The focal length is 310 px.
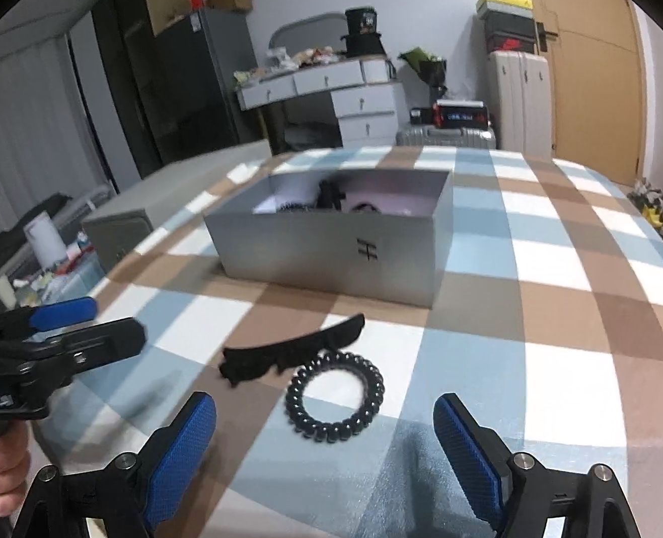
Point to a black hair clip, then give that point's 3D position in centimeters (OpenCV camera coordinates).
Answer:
(293,353), at (-2.2, 4.8, 17.2)

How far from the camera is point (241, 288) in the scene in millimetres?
255

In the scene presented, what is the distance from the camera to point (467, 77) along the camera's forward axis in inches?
61.82

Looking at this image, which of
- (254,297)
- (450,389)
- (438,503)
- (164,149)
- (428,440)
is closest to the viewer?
(438,503)

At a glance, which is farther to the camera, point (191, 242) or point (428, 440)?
point (191, 242)

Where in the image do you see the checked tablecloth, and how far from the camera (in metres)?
(544, 314), 0.169 metres

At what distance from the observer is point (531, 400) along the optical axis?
4.83 inches

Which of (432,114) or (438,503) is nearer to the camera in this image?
(438,503)

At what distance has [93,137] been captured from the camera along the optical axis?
7.416 feet

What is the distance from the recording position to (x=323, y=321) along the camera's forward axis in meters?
0.203

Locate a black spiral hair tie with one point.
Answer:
[334,396]

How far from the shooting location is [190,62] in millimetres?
1601

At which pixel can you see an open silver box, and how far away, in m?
[338, 259], 0.205 m

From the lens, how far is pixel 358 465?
11.7cm

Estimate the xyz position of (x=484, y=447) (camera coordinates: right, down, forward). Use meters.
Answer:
(0.045, 0.050, 0.071)

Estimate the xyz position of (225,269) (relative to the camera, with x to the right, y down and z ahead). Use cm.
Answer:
(-9.6, -0.1, 27.0)

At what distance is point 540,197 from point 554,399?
0.290 m

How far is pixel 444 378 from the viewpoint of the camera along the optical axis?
0.486 ft

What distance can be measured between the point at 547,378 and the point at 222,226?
247 millimetres

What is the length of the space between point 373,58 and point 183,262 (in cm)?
160.0

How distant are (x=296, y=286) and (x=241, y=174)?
1.436 feet
